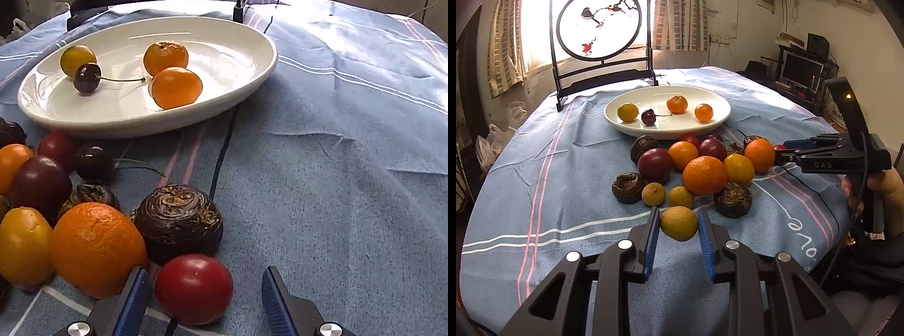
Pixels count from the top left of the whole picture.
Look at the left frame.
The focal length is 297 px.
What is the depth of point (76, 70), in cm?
27.1
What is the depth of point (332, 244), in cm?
14.7
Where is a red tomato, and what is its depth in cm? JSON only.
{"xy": [194, 288], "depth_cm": 11.1}
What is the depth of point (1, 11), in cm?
107.2
